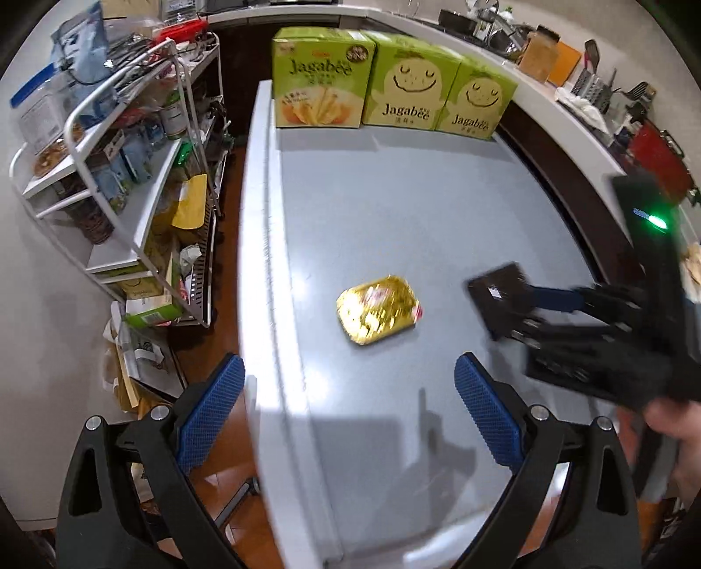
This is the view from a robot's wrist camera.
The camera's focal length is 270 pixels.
(1) Compute the depth of pixel [322, 101] in camera coordinates. Measure in cm.
Solution: Roughly 24.6 centimeters.
(2) Compute the depth of the gold foil pack seen at [378, 308] in camera coordinates. Measure in cm.
Solution: Roughly 16.5 centimeters.
(3) Compute the depth of pixel [366, 252] in camera coordinates. Measure in cm.
Solution: Roughly 20.3 centimeters.
